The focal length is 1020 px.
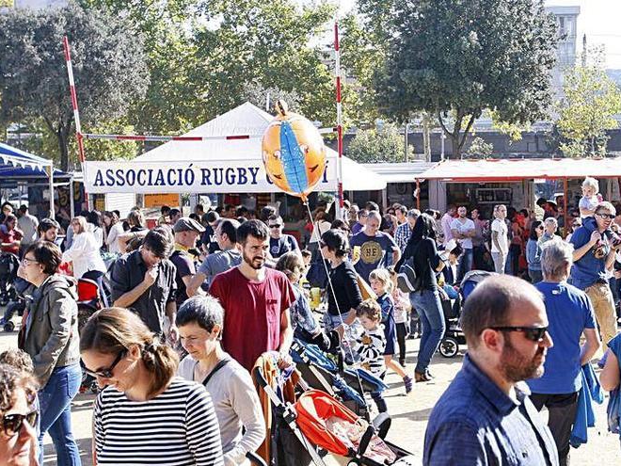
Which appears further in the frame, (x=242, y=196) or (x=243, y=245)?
(x=242, y=196)

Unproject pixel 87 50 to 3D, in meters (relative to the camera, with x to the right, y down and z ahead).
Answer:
(-8.06, -6.59, 37.33)

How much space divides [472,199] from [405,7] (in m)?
11.8

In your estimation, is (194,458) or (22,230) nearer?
(194,458)

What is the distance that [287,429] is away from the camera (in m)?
6.17

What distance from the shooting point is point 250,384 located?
482 centimetres

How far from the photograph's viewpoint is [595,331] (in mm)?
6166

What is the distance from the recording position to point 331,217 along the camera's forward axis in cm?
2059

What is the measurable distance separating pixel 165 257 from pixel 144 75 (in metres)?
34.2

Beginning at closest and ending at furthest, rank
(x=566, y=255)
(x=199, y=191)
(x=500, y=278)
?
1. (x=500, y=278)
2. (x=566, y=255)
3. (x=199, y=191)

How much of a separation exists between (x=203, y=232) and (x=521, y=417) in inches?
466

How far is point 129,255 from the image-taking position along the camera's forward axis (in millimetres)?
7997

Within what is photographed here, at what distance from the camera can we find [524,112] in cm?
3684

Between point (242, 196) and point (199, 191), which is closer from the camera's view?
point (199, 191)

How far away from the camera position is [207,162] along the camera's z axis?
19156 millimetres

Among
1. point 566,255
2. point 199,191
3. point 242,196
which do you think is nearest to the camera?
point 566,255

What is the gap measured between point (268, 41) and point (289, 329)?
38596 millimetres

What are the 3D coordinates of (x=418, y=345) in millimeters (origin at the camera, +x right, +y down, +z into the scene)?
(1410, 1466, 13368)

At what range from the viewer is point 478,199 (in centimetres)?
2670

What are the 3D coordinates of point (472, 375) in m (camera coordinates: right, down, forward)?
(0.46, 0.41, 2.91)

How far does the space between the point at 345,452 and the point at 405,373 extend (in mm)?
3850

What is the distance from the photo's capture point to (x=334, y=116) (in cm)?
4256

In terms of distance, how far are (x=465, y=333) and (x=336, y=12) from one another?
42248 millimetres
